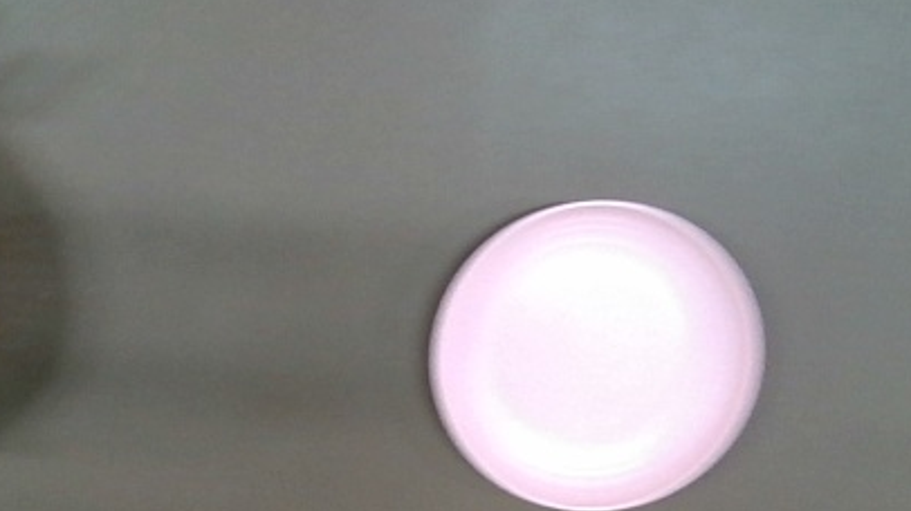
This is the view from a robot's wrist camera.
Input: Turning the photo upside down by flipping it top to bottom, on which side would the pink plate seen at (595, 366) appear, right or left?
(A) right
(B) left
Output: (A) right
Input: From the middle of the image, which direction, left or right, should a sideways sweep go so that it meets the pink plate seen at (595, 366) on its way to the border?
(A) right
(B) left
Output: (A) right
